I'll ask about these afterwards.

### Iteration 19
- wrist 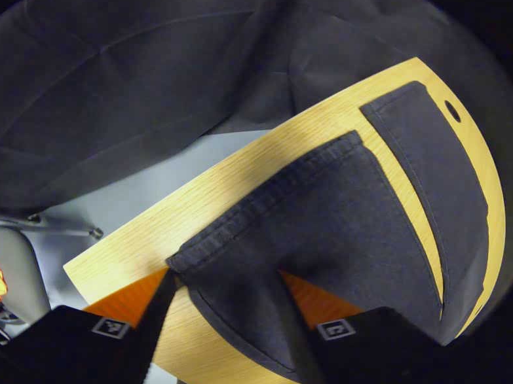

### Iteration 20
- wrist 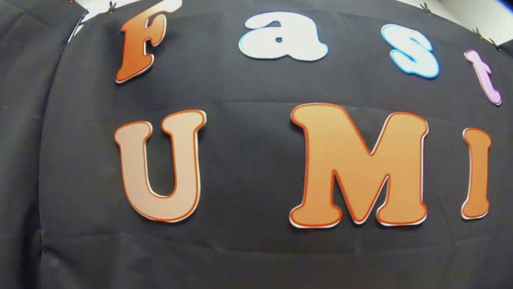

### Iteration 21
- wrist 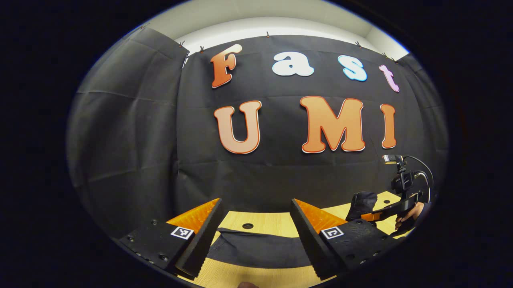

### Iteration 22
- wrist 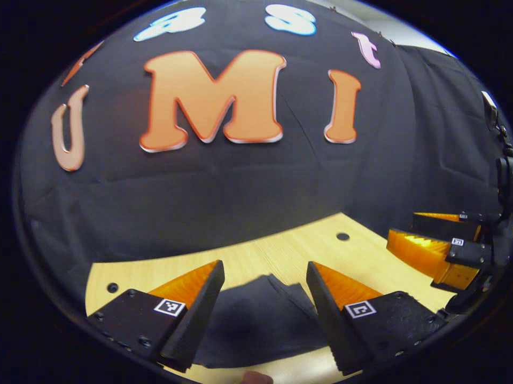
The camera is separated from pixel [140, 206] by 40.5 centimeters.
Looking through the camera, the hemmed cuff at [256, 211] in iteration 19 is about 16.5 centimeters away.
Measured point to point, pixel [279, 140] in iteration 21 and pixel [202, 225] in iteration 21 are 18.3 centimeters apart.
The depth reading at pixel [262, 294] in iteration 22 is 41.5 centimeters.
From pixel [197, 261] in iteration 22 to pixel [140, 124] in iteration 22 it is 49.4 centimeters.
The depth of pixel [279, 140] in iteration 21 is 21.7 centimeters.
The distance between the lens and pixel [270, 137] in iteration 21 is 22.1 centimeters.
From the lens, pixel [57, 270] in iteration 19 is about 81.6 centimeters away.
